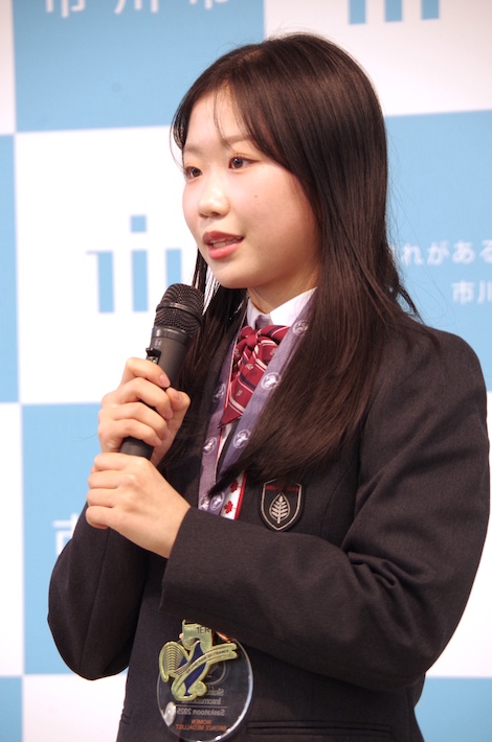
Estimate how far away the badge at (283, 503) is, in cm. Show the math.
Edges: (275, 482), (275, 531)
Actual size across the view: about 4.4 cm
Size in the image = 531 - 482 = 49 px
Focal length: about 4130 px
Distance = focal length * actual size / size in the image = 4130 * 4.4 / 49 = 370.9 cm
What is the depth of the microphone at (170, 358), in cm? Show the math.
Edges: (187, 285), (143, 458)
Actual size across the view: about 16.1 cm
Size in the image = sqrt((187 - 143)^2 + (458 - 285)^2) = 179 px
Distance = focal length * actual size / size in the image = 4130 * 16.1 / 179 = 371.5 cm
